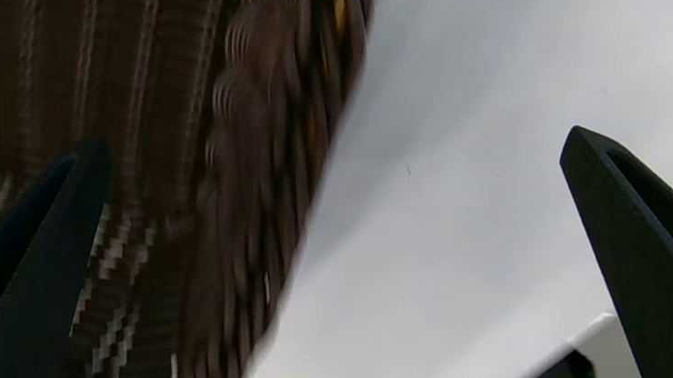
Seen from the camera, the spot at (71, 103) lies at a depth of 0.251 metres.
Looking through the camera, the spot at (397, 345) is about 0.302 metres away.
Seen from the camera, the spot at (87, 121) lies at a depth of 0.252 metres.
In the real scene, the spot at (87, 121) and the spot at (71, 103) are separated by 0.011 metres, point to point.
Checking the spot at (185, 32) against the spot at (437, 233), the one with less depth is the spot at (185, 32).
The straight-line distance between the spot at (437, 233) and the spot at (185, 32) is 0.146 metres.
